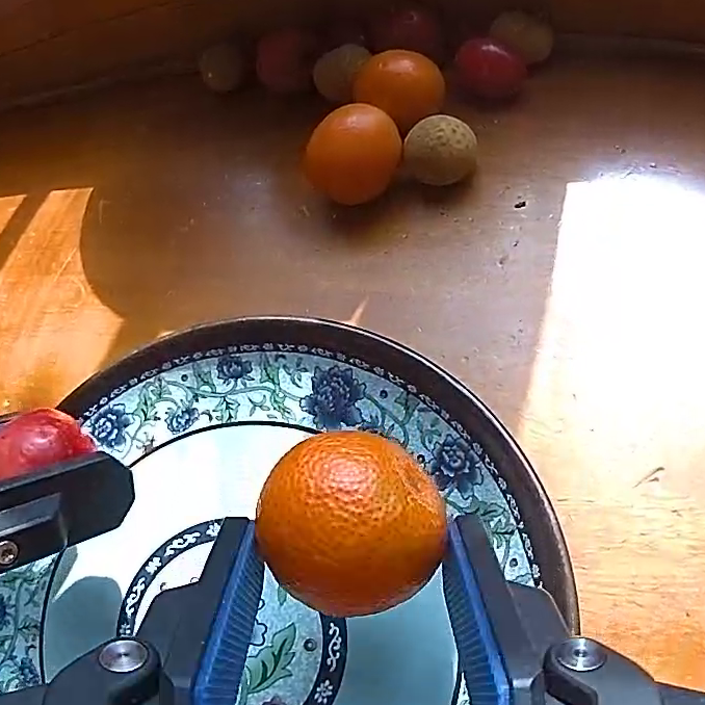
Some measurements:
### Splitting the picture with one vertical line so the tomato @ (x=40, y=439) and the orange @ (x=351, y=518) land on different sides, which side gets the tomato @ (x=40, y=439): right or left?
left

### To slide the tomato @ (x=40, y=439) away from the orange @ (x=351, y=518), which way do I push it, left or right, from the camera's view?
left

